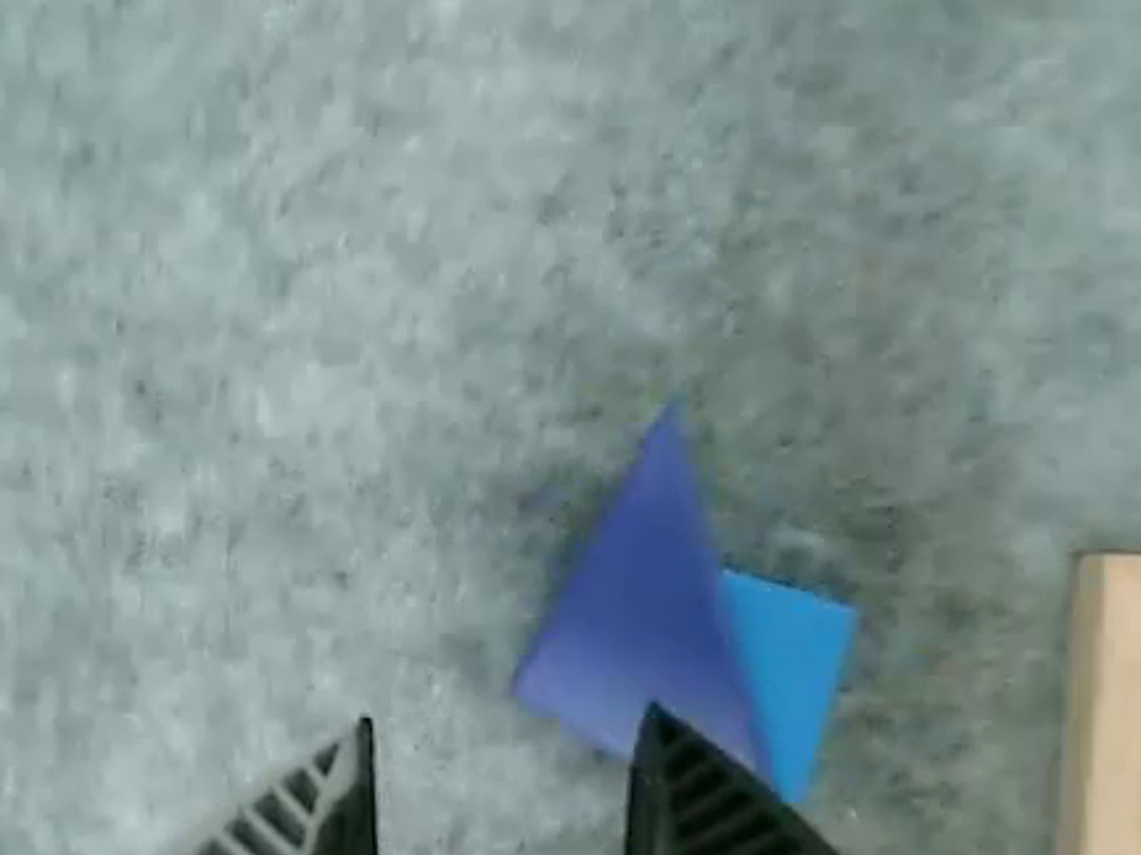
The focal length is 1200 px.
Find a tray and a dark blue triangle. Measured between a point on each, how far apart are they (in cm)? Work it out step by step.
Tray: at (1102, 832), depth ≈ 18.4 cm
Dark blue triangle: at (643, 608), depth ≈ 17.4 cm
Difference in the image plane ≈ 7.9 cm
Depth difference = 18.4 - 17.4 = 1.0 cm
Total distance = √(difference in the image plane² + depth difference²) = √(7.9² + 1.0²) = 8.0 cm
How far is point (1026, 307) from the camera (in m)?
0.19
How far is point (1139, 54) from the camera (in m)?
0.19
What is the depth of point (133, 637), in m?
0.18
